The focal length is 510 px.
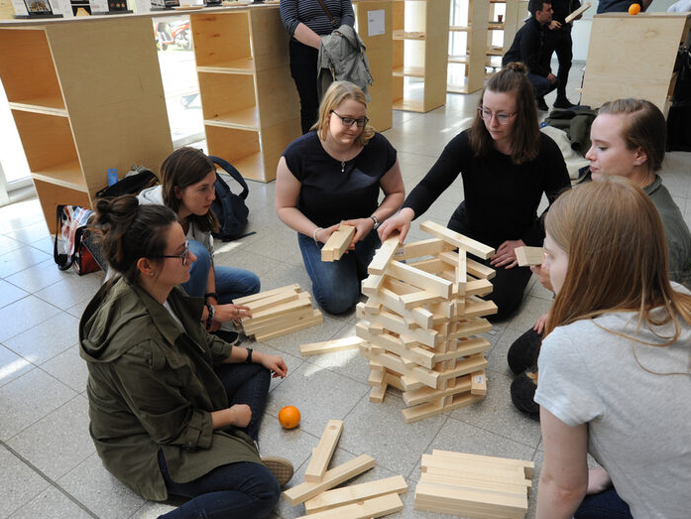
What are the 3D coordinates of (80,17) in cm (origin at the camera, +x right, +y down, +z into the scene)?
(-172, -157, 338)

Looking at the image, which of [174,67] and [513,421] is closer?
[513,421]

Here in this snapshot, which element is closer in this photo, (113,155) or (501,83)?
(501,83)

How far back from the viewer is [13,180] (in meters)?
5.00

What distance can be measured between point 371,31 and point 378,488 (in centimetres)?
519

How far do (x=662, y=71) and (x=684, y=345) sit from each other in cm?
435

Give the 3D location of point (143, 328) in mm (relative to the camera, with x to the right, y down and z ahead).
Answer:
(-617, 212, 1587)

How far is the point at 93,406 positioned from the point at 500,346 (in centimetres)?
188

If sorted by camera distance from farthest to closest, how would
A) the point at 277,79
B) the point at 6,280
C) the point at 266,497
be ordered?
the point at 277,79 > the point at 6,280 > the point at 266,497

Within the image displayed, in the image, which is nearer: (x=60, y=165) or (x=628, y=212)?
(x=628, y=212)

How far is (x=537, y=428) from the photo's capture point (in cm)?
213

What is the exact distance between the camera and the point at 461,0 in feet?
34.0

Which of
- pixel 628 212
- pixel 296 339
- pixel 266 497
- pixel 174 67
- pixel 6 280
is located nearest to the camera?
pixel 628 212

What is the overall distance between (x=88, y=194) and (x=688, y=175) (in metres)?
5.26

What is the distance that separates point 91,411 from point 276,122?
3720 millimetres

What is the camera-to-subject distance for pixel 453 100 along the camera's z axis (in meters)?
8.02

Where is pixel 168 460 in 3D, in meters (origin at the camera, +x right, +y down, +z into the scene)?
(-0.57, 0.65, 1.66)

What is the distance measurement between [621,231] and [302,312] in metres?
1.95

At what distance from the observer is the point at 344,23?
464cm

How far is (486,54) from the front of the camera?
28.8 feet

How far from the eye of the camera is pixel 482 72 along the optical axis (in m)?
8.59

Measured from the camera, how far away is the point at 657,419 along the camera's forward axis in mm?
1060

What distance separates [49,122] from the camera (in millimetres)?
3906
